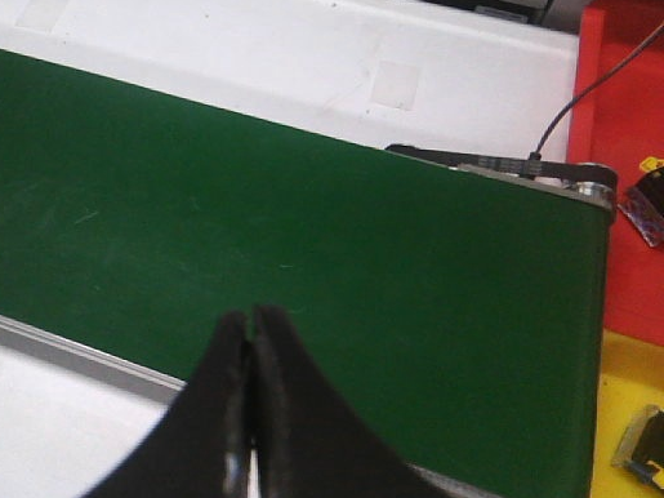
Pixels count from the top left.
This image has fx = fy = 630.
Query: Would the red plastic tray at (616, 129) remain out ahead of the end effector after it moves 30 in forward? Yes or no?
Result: no
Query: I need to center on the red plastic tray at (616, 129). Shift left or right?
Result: right
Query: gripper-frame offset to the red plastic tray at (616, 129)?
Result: right by 9.3 in, down by 1.6 in, forward by 12.2 in
